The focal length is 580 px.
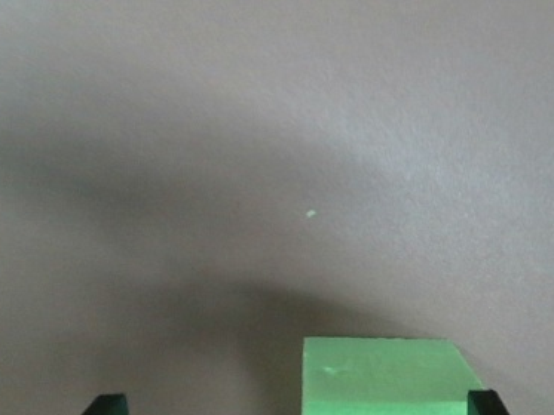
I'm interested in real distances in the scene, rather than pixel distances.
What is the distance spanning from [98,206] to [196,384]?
8.1 cm

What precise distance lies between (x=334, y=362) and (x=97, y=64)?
0.145 metres

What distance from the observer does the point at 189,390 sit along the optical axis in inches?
9.33

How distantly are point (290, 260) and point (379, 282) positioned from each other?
0.121ft

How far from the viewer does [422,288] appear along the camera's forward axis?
228 millimetres

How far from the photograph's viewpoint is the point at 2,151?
0.768ft

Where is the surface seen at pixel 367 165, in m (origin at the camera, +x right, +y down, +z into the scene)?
(0.036, -0.017, 0.226)

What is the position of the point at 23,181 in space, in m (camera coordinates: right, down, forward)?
(-0.098, -0.010, 0.234)

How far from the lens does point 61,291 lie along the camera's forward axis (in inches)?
9.33

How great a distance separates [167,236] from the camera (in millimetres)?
233

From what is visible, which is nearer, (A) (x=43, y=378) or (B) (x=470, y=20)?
(B) (x=470, y=20)

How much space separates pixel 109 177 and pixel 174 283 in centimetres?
4.9

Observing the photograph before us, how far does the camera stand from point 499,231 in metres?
0.224

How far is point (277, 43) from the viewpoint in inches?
8.84

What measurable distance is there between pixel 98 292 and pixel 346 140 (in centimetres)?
11.5

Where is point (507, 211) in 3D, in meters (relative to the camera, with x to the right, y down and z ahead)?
(0.093, 0.002, 0.224)

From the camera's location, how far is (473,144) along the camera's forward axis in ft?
0.730

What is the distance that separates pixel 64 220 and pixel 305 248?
9.5 cm

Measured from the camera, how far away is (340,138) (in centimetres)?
22.6
